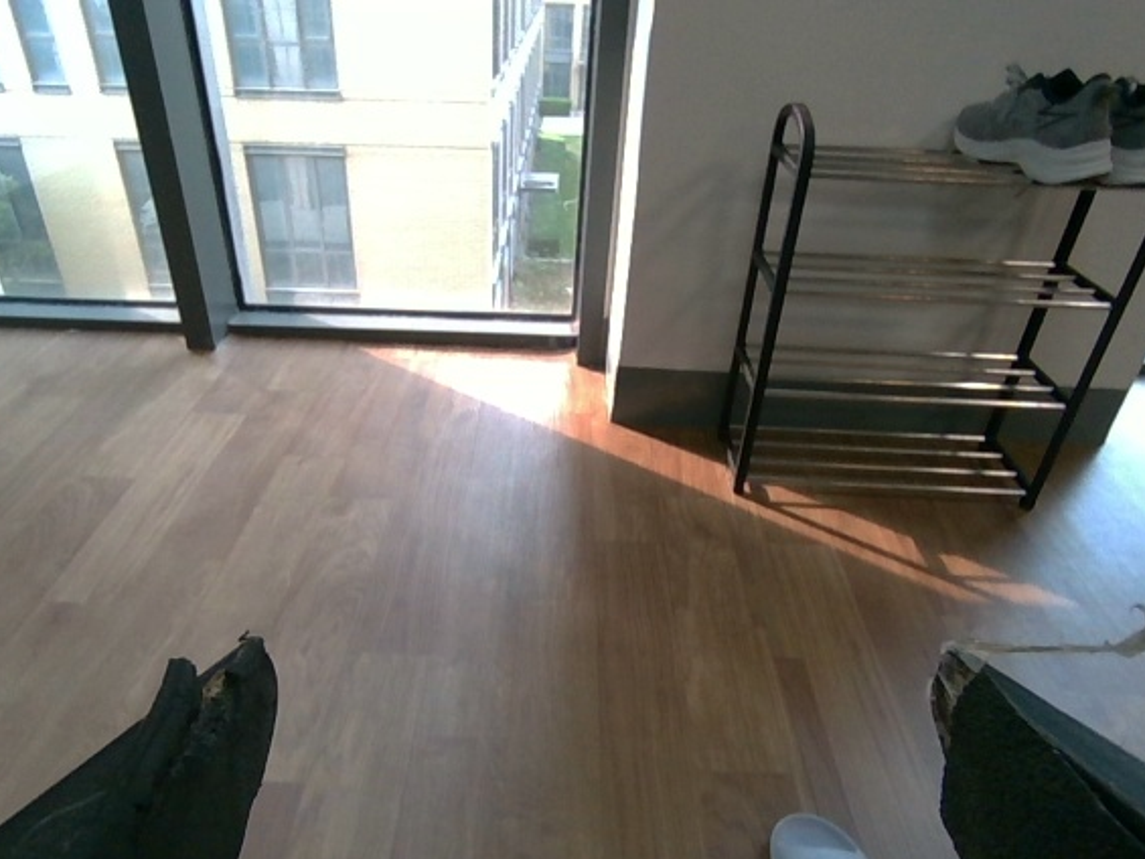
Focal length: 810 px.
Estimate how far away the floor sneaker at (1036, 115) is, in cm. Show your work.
Physical size ≈ 11.6 cm
Opposite edges: (1030, 177), (1040, 76)
Size in the image = √((1040 − 1030)² + (177 − 76)²) = 101 px
Distance = focal length × physical size ÷ size in the image = 810 × 11.6 ÷ 101 = 93.0 cm
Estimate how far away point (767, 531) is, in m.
1.104
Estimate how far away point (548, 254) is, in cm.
164.8
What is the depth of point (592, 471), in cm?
123.4
